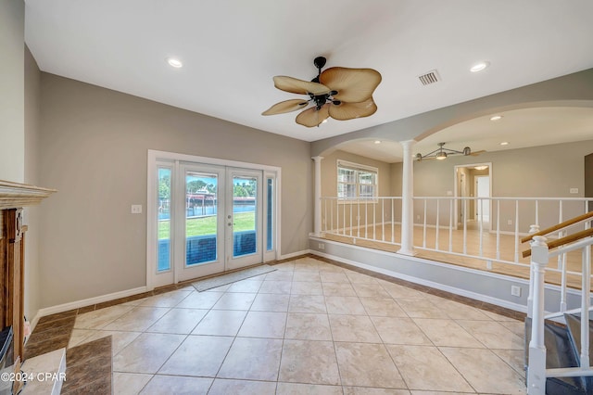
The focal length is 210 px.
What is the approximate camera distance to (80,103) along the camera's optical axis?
2.57 m

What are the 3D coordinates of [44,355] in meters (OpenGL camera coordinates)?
(-1.81, -1.13, -1.53)

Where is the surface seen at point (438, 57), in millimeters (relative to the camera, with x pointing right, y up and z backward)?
(1400, 1372, -2092)

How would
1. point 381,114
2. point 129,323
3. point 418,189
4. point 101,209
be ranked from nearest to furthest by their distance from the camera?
point 129,323 < point 101,209 < point 381,114 < point 418,189

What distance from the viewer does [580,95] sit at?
2225 mm

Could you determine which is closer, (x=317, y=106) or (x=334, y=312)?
(x=317, y=106)

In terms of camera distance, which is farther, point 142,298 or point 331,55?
point 142,298

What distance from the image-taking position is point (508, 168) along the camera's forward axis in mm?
6227

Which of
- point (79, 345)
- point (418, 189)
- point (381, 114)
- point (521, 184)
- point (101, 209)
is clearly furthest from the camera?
point (418, 189)

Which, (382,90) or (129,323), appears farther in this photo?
(382,90)

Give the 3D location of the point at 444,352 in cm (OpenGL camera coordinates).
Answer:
(130, -137, -188)

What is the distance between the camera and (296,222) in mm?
4945

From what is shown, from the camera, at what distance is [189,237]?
138 inches

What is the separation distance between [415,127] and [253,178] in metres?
3.03

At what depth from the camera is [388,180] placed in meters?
8.75

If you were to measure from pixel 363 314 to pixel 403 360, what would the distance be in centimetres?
69

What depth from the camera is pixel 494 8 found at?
1.54 m

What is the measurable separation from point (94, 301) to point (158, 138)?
2285 millimetres

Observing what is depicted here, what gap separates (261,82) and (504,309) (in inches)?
159

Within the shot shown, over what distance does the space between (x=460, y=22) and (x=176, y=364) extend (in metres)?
3.57

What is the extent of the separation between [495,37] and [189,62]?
9.29 feet

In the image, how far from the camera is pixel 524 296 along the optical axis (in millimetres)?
2516

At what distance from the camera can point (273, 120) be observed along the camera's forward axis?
379 centimetres
